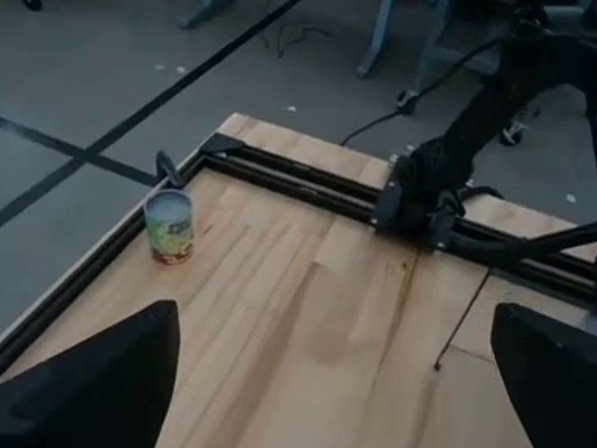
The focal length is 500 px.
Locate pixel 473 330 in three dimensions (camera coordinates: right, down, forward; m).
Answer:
(0.240, 0.147, 0.682)

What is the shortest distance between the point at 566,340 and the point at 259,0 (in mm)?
4140

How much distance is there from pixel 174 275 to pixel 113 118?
202.1 centimetres

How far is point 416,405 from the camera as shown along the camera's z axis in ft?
1.935

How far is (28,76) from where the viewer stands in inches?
105.89

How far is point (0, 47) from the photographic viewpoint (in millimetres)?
2894

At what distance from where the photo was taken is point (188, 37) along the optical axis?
3.233 meters

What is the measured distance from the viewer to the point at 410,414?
0.579 metres

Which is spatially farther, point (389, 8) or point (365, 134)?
point (389, 8)

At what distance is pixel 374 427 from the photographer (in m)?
0.562

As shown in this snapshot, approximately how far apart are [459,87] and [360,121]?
837 mm

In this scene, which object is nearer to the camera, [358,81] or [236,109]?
[236,109]

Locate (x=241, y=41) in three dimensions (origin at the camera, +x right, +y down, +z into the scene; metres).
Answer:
(-0.370, -1.179, 3.279)

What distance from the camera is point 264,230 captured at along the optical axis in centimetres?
78.2

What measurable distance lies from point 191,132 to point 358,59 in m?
1.365

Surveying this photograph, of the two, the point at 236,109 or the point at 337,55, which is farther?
the point at 337,55

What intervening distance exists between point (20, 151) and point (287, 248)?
1.927 meters

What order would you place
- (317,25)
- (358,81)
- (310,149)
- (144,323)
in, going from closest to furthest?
(144,323)
(310,149)
(358,81)
(317,25)

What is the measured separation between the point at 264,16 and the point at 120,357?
12.643ft

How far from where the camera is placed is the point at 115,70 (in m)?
2.832

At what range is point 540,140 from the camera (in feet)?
8.997

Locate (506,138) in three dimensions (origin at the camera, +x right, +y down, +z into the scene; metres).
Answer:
(1.108, -0.454, 2.684)

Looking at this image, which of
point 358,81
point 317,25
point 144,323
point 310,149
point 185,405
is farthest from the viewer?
point 317,25
